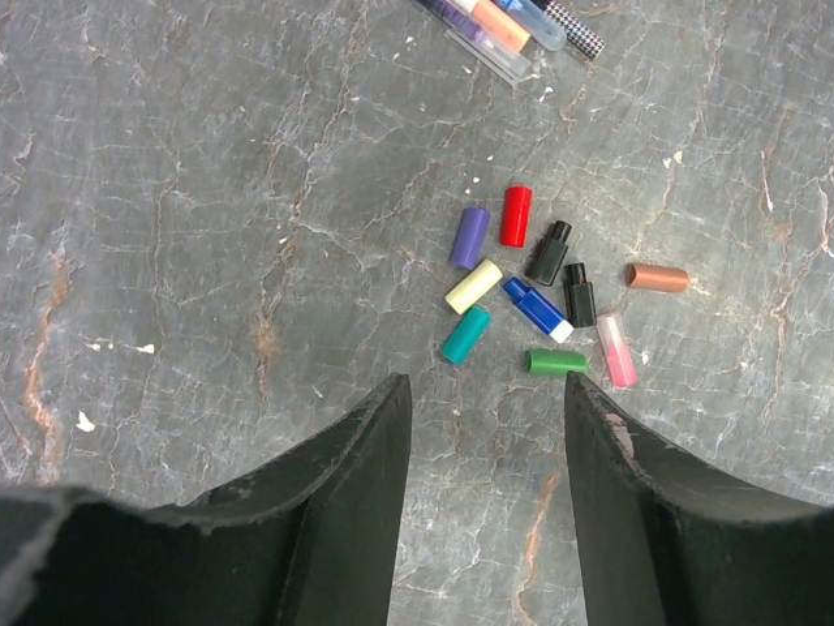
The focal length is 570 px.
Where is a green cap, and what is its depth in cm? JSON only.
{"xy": [547, 361], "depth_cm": 29.1}
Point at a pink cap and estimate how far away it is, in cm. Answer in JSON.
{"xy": [617, 351], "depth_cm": 29.6}
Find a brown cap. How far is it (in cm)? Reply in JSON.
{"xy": [648, 277], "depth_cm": 29.7}
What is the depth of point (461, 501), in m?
0.302
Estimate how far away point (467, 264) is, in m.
0.285
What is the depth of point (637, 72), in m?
0.299
